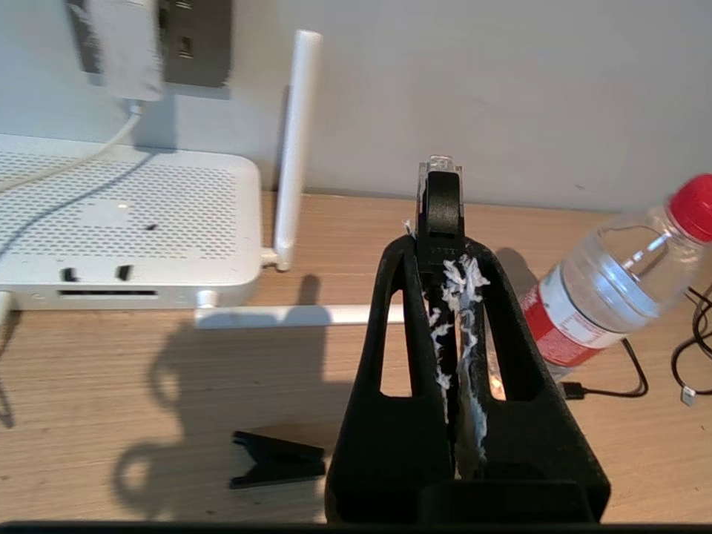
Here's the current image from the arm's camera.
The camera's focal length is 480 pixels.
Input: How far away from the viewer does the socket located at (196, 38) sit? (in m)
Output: 0.285 meters.
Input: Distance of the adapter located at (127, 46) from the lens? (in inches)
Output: 9.4 inches.
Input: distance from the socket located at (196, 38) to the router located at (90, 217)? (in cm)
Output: 13.5 centimeters.
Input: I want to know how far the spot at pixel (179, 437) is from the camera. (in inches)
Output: 11.9 inches.
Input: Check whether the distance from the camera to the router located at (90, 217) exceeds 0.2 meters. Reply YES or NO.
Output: YES.
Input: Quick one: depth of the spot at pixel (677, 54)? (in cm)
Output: 34.8 centimeters.
